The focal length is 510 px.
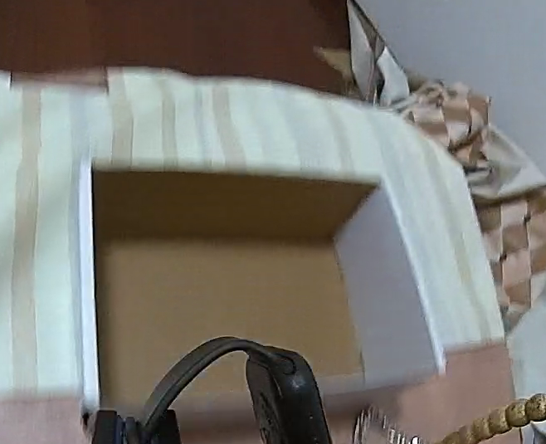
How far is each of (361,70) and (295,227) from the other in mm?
664

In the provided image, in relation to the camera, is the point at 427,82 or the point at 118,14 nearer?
the point at 427,82

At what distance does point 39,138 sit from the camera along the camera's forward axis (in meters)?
0.307

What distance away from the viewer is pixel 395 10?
124.2cm

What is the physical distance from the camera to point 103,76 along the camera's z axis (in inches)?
14.48

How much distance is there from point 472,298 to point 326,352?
0.497 feet

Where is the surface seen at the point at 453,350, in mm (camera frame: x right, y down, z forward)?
(138, 88, 354)

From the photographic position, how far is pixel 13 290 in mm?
252

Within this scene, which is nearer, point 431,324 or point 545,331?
point 431,324

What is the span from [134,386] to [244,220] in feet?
0.391

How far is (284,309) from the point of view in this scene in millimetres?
314

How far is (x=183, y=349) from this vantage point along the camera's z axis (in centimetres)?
27.7

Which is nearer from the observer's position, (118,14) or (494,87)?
(494,87)

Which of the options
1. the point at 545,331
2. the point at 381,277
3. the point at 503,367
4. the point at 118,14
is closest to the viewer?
the point at 381,277

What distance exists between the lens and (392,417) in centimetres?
30.6

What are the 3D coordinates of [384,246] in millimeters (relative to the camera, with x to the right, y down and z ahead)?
(68, 13, 304)

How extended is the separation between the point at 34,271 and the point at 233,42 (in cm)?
105.7

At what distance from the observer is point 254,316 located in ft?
0.998

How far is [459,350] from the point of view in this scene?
1.169ft

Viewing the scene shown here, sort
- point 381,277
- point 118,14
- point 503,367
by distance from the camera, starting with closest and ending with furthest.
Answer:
point 381,277 < point 503,367 < point 118,14

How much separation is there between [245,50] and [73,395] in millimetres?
1095

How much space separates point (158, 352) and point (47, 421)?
7.2 cm

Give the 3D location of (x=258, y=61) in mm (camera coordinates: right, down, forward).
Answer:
(-20, -387, 1199)
